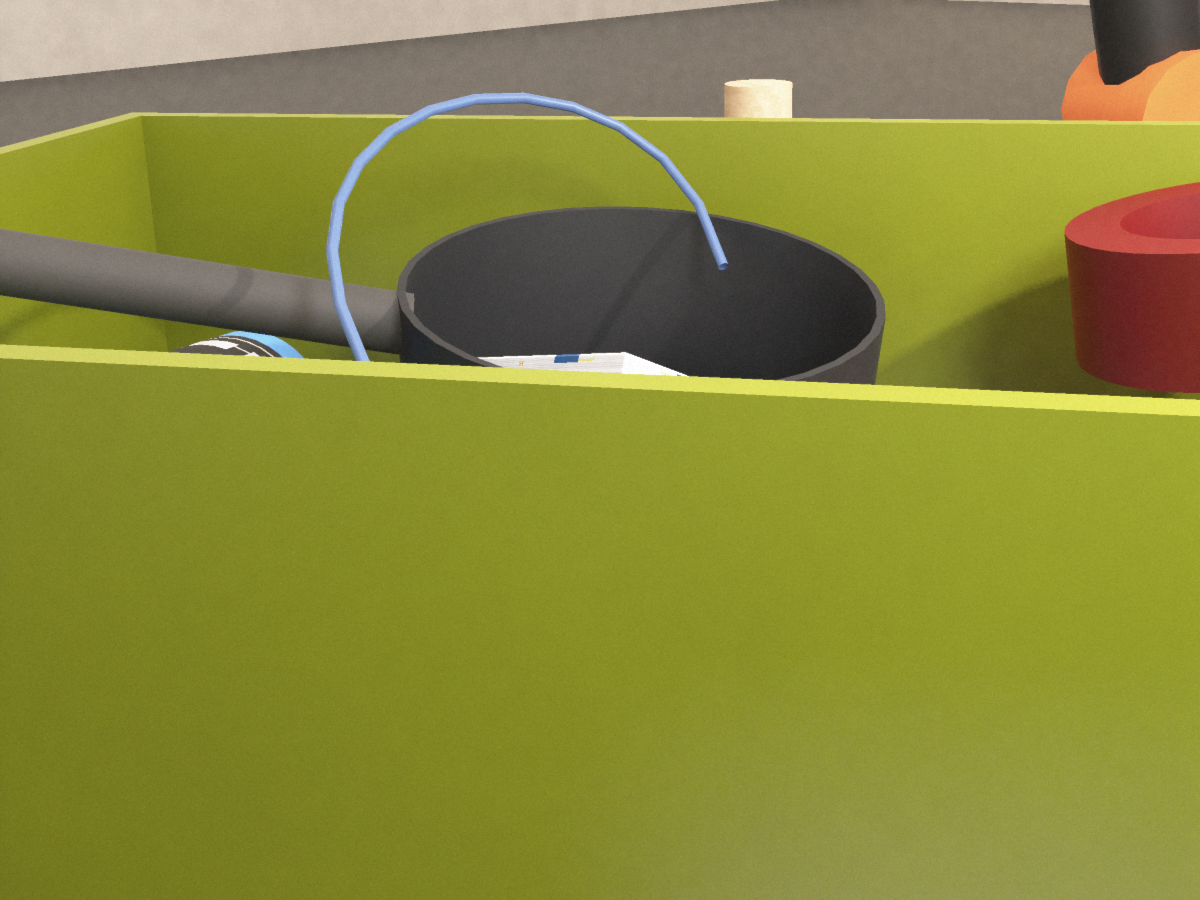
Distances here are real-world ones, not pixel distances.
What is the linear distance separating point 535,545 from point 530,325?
31.7cm

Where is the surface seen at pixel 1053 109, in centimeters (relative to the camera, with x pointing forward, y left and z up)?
(232.4, -63.8, 47.9)

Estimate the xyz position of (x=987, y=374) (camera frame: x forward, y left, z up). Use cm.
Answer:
(71.1, -16.7, 3.2)

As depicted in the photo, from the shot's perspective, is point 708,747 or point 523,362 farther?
point 523,362

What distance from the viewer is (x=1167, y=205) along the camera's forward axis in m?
0.617

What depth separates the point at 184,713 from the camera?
0.389 meters

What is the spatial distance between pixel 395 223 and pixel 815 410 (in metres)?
0.459

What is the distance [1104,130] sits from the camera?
0.667 meters

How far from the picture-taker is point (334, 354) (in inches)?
30.86

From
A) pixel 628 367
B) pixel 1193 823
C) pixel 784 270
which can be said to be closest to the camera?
pixel 1193 823

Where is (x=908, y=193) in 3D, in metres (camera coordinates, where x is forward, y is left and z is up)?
(0.694, -0.130, 0.108)

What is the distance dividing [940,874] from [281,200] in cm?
51.0

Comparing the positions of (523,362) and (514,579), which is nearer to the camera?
(514,579)

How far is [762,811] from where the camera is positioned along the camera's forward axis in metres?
0.359

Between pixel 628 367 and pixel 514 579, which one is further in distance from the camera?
pixel 628 367

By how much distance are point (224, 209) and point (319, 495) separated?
445 mm

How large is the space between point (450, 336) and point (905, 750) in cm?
32.7

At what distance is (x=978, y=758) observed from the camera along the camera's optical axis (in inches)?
13.49

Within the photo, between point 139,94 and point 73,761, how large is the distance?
2552 mm

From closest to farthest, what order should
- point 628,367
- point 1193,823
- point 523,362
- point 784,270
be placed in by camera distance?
1. point 1193,823
2. point 628,367
3. point 523,362
4. point 784,270

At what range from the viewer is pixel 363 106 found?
254.9cm

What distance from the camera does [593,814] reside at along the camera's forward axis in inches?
14.57

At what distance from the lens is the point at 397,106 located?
2.538 m
